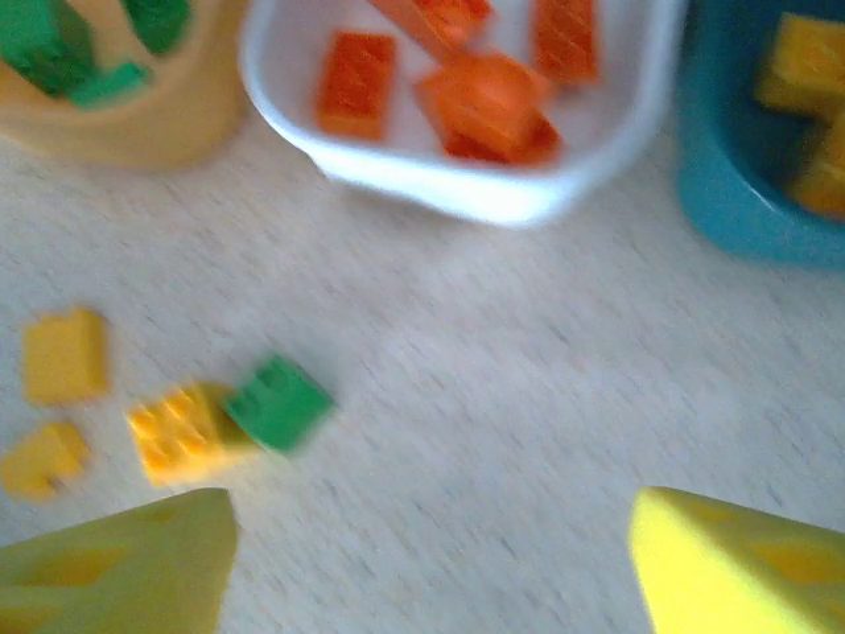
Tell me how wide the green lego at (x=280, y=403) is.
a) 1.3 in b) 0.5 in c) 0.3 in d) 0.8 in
a

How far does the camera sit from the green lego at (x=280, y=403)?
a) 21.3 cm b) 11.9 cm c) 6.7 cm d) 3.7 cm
a

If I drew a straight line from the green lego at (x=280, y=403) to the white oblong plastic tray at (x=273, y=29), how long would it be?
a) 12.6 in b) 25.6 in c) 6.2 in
c

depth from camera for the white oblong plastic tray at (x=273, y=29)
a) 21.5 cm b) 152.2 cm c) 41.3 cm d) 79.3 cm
a

